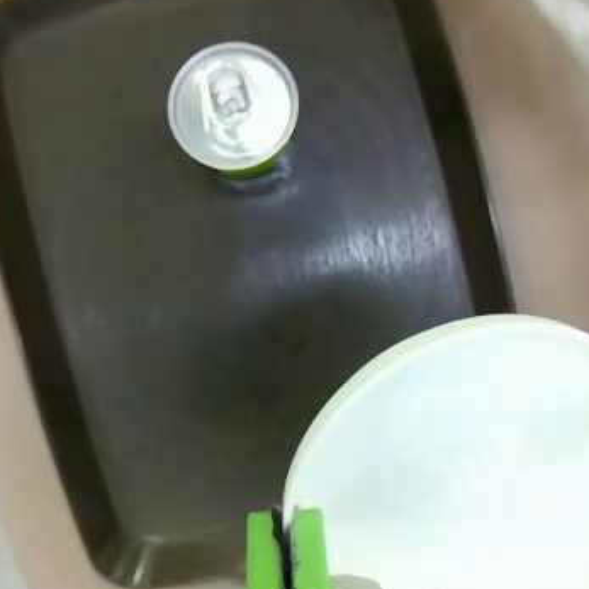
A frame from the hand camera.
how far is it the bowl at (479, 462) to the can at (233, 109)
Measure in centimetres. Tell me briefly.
~15.9 centimeters
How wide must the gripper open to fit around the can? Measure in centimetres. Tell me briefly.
Close to 5.1 centimeters.
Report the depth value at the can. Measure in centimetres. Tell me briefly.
Roughly 23.3 centimeters.
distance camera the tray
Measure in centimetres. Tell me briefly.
36.2 centimeters.
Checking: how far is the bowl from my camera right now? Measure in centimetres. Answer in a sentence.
I'd say 15.0 centimeters.
